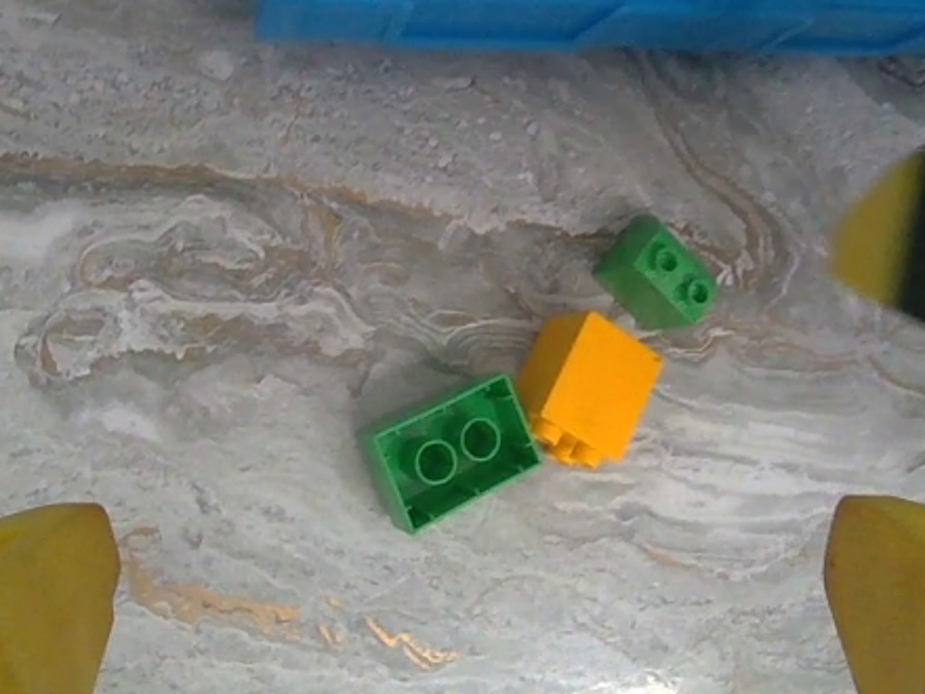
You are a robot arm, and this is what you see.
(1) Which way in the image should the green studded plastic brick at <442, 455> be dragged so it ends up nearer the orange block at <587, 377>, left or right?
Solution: right
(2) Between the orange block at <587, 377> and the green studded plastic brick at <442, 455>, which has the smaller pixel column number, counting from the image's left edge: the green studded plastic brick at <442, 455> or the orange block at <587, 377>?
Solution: the green studded plastic brick
